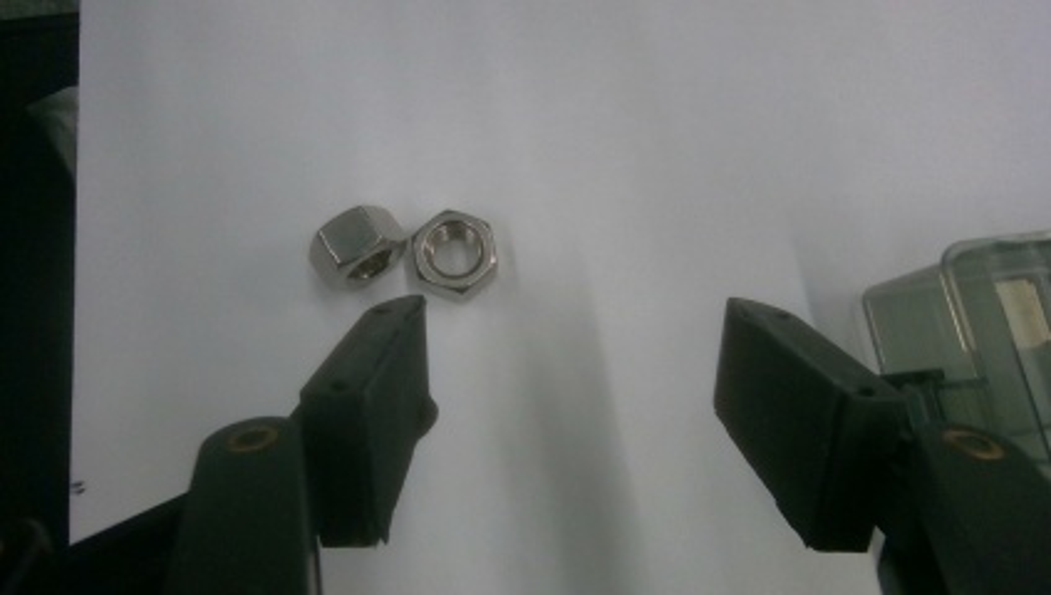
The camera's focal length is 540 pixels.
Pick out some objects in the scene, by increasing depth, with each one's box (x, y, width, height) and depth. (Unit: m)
- clear plastic container: [863, 231, 188, 247]; 0.116 m
- silver hex nut: [310, 206, 97, 82]; 0.127 m
- silver hex nut: [411, 211, 87, 89]; 0.136 m

